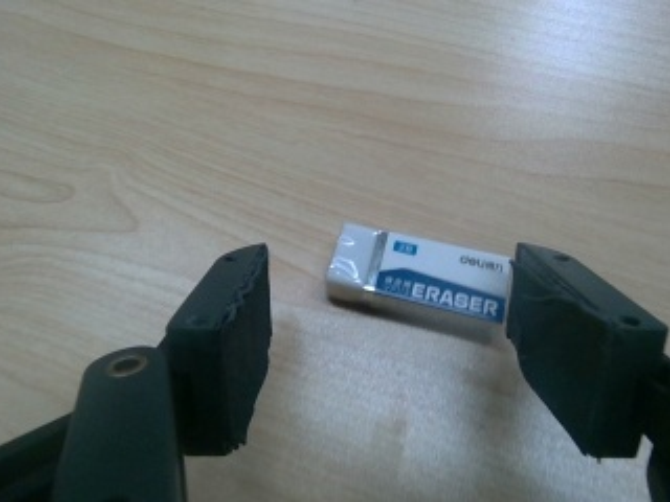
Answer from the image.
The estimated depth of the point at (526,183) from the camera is 13.2 cm.
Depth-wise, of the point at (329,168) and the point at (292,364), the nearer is the point at (292,364).
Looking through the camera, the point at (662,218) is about 12.5 cm away.
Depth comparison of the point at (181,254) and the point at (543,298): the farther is the point at (181,254).
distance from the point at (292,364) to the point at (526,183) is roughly 8.5 cm
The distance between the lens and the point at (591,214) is 12.6 cm.
